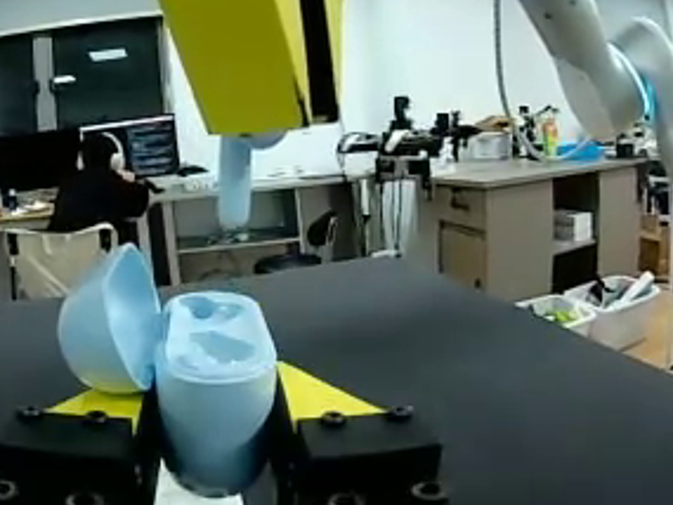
In this image, the depth of point (251, 74) is roughly 8 cm.
Point (353, 142) is at a depth of 239 cm.
From where the picture was taken, point (447, 15) is about 293 cm away.
The vector from point (353, 142) to point (34, 17) has a length of 206 cm.
The distance between the lens and point (268, 46) is 7 cm.
